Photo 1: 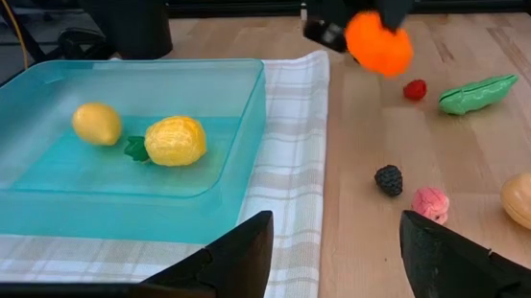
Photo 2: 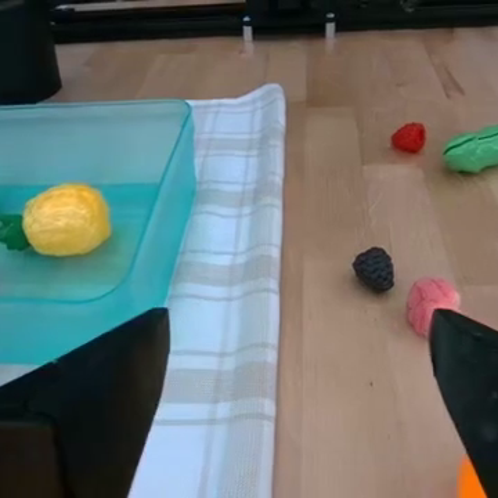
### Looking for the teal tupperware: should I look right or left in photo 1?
left

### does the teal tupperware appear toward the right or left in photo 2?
left

